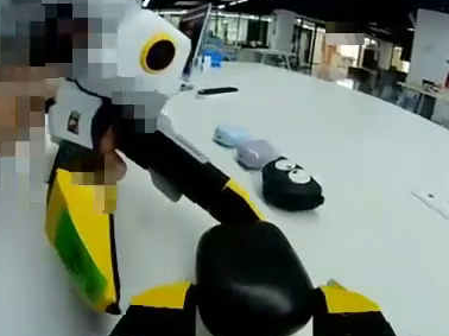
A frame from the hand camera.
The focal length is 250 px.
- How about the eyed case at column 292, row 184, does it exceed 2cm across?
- yep
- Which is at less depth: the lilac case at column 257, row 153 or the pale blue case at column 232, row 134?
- the lilac case
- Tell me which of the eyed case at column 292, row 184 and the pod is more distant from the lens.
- the eyed case
